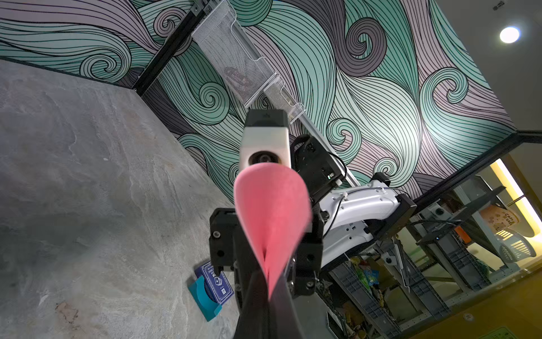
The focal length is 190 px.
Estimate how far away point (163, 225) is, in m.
0.439
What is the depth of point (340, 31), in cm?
65.2
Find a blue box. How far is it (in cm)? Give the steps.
Location: (219, 290)
Endpoints: (205, 289), (225, 276)
Apparent size = √((225 − 205)² + (289 − 276)²) = 24 px
True size ≈ 5.4 cm
Distance = focal length × true size / apparent size = 190 × 5.4 / 24 = 42.8 cm
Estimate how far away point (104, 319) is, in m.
0.265
